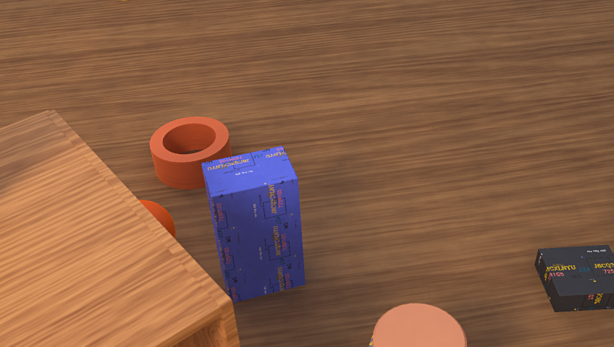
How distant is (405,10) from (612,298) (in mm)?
796

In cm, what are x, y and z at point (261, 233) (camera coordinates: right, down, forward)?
(-4.8, 6.5, 69.6)

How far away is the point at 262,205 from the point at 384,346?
0.218 metres

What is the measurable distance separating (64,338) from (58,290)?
40 mm

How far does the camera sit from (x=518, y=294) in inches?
29.11

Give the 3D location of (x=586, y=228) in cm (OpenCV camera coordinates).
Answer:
(35.0, 6.9, 81.7)

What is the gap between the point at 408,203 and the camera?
869mm

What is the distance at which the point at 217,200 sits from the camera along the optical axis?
25.65 inches

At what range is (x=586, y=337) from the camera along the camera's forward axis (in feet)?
2.262

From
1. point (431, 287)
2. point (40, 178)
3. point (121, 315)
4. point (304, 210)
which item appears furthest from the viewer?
point (304, 210)

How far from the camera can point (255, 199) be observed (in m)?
0.665

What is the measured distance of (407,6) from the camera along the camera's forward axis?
1.347m

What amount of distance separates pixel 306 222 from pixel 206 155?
0.168 meters

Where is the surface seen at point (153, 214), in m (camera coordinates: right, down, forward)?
(-0.180, 0.048, 0.766)

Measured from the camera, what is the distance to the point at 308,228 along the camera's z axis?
84.0 centimetres

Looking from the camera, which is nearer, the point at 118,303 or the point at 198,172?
the point at 118,303

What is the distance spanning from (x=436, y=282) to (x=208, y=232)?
0.294 metres

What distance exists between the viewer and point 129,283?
16.07 inches

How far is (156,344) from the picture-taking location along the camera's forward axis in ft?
1.215

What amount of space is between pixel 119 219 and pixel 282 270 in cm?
31.2

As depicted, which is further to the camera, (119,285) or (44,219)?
(44,219)

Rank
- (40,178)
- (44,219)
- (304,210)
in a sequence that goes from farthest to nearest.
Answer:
(304,210)
(40,178)
(44,219)
